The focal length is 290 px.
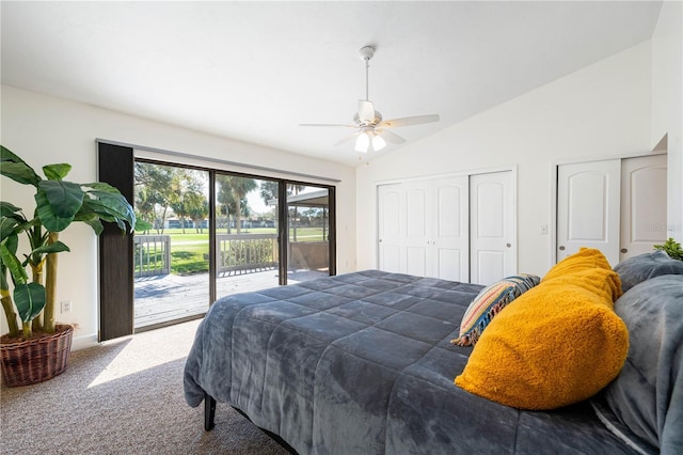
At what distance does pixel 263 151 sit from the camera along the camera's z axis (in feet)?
13.6

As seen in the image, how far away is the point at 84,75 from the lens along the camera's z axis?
2344mm

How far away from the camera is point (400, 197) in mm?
4977

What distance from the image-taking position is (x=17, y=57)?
210 centimetres

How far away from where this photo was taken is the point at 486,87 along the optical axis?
10.8 feet

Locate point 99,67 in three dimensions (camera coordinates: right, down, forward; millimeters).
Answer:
(-1896, -1252, 2270)

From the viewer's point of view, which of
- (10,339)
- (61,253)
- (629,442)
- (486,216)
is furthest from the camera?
(486,216)

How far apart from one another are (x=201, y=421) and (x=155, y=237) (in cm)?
231

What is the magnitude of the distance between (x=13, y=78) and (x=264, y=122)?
6.70 ft

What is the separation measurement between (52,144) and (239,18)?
2.14 meters

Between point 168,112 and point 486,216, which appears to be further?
point 486,216

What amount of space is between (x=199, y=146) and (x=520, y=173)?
4025 millimetres

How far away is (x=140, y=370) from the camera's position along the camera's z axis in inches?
93.0

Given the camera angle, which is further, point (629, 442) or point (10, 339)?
point (10, 339)

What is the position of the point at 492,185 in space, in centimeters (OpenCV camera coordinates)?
(209, -58, 400)

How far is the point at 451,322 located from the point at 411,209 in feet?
11.6

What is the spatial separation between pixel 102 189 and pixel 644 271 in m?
3.51

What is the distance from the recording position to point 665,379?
1.95 ft

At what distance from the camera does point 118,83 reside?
97.6 inches

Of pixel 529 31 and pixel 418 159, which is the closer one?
pixel 529 31

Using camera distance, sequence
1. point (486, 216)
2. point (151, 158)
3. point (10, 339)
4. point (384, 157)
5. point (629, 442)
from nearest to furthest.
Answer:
point (629, 442), point (10, 339), point (151, 158), point (486, 216), point (384, 157)

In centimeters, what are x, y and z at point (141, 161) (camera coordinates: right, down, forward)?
(-220, -72, 317)

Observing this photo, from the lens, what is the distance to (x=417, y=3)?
200 centimetres
